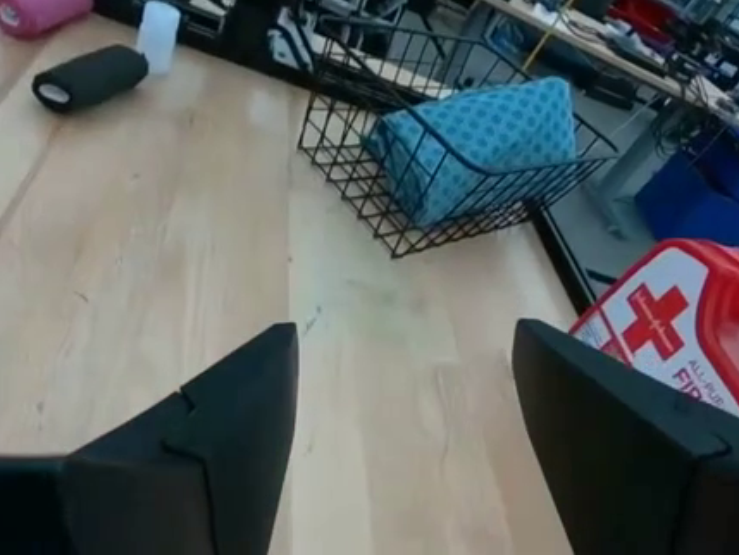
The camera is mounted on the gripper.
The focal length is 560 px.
Which way, right or left in the image, would the white bottle at pixel (159, 28) be shoved if the pink roll at pixel (40, 4) were pushed straight into it? right
Sweeping your gaze from the left side of the picture, which of the pink roll at pixel (40, 4) or the white bottle at pixel (159, 28) would you notice earlier? the pink roll
